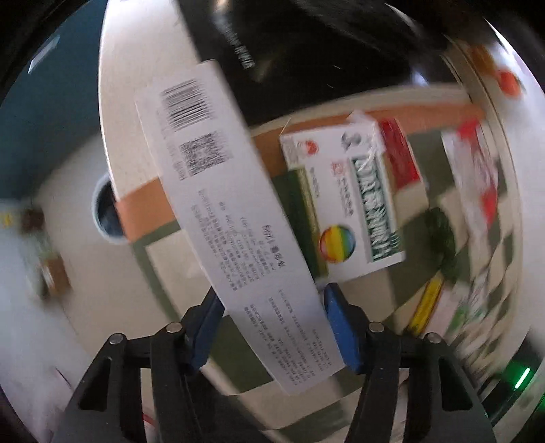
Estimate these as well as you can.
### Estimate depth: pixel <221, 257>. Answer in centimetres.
Looks like 10.7 centimetres.

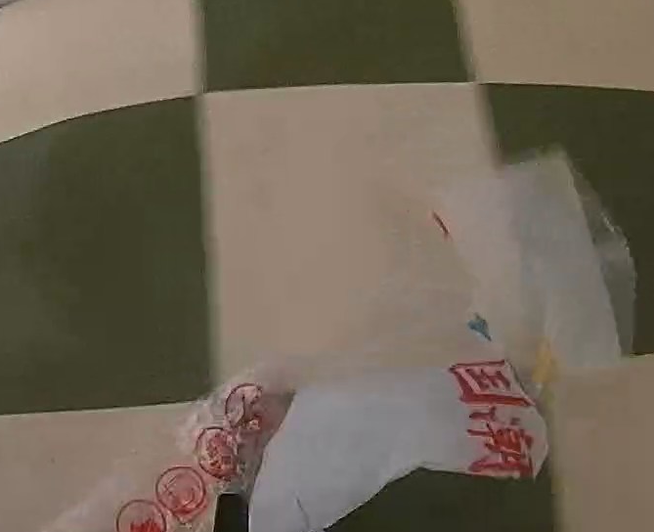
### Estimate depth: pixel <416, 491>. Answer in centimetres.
Looks like 12.4 centimetres.

